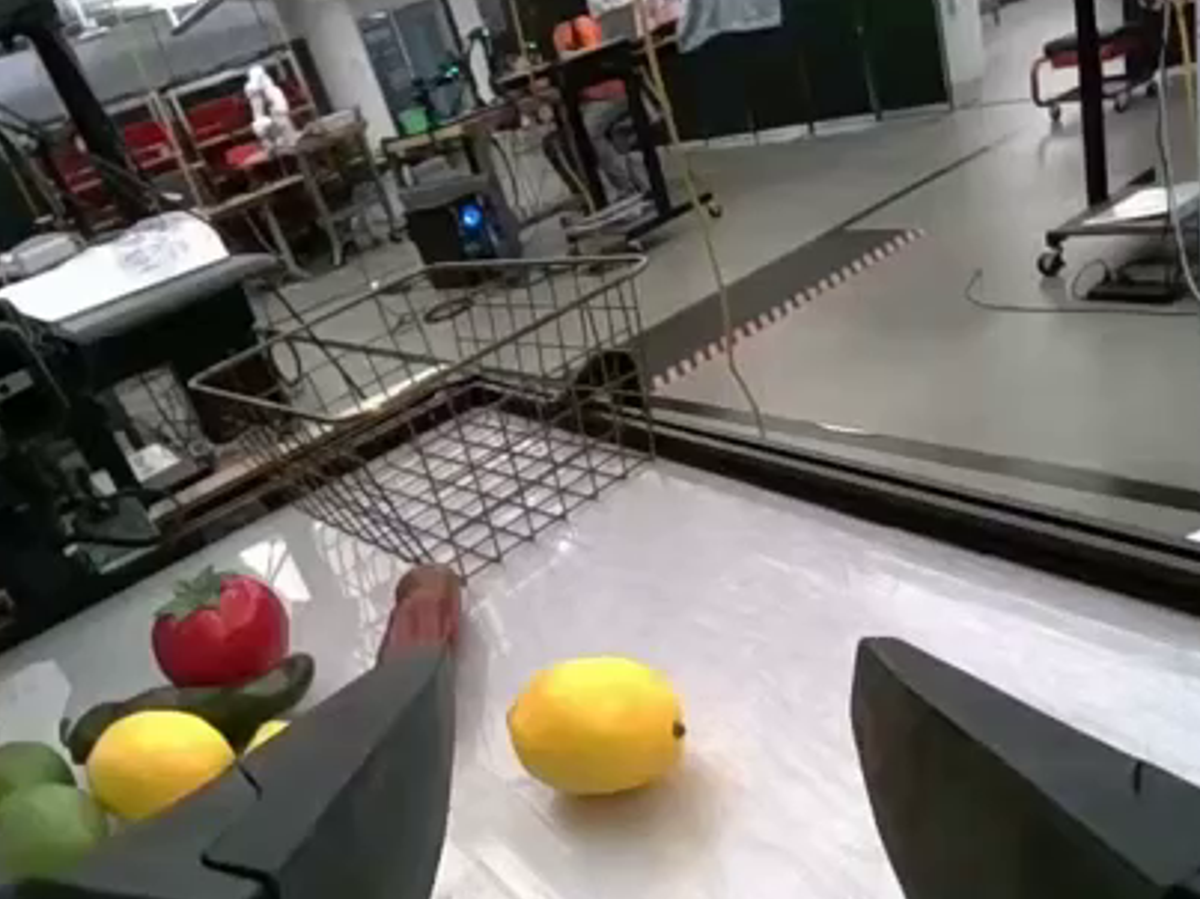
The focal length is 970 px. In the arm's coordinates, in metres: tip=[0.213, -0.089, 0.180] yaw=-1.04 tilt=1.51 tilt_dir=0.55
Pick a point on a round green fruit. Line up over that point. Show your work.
Round green fruit: pixel (22, 766)
Where the gripper would land: below the image
Gap right in the image ~ -0.323 m
Gap up in the image ~ 0.270 m
Image right, in the arm's axes = (cos(yaw), sin(yaw)) = (cos(-1.04), sin(-1.04)) = (0.506, -0.862)
Image up, in the arm's axes = (-sin(yaw), cos(yaw)) = (0.862, 0.506)
Move = gap right * image right + gap up * image up = -0.323 * (0.506, -0.862) + 0.270 * (0.862, 0.506) = (0.069, 0.415) m
Goal = tip + move = (0.213, -0.089) + (0.069, 0.415) = (0.282, 0.326) m
Distance to move = sqrt(0.069**2 + 0.415**2) = 0.421 m
Lined up to begin with (within 0.02 m)? 0.421 >= 0.02, so no
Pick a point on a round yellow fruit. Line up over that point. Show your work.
Round yellow fruit: pixel (597, 727)
Where the gripper would land: below the image
Gap right in the image ~ -0.047 m
Gap up in the image ~ 0.193 m
Image right, in the arm's axes = (cos(yaw), sin(yaw)) = (cos(-1.04), sin(-1.04)) = (0.506, -0.862)
Image up, in the arm's axes = (-sin(yaw), cos(yaw)) = (0.862, 0.506)
Move = gap right * image right + gap up * image up = -0.047 * (0.506, -0.862) + 0.193 * (0.862, 0.506) = (0.143, 0.138) m
Goal = tip + move = (0.213, -0.089) + (0.143, 0.138) = (0.356, 0.049) m
Distance to move = sqrt(0.143**2 + 0.138**2) = 0.199 m
Lined up to begin with (within 0.02 m)? 0.199 >= 0.02, so no
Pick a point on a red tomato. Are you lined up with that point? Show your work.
Red tomato: pixel (218, 635)
Where the gripper would land: below the image
Gap right in the image ~ -0.236 m
Gap up in the image ~ 0.327 m
Image right, in the arm's axes = (cos(yaw), sin(yaw)) = (cos(-1.04), sin(-1.04)) = (0.506, -0.862)
Image up, in the arm's axes = (-sin(yaw), cos(yaw)) = (0.862, 0.506)
Move = gap right * image right + gap up * image up = -0.236 * (0.506, -0.862) + 0.327 * (0.862, 0.506) = (0.162, 0.369) m
Goal = tip + move = (0.213, -0.089) + (0.162, 0.369) = (0.375, 0.280) m
Distance to move = sqrt(0.162**2 + 0.369**2) = 0.403 m
Lined up (within 0.02 m)? 0.403 >= 0.02, so no
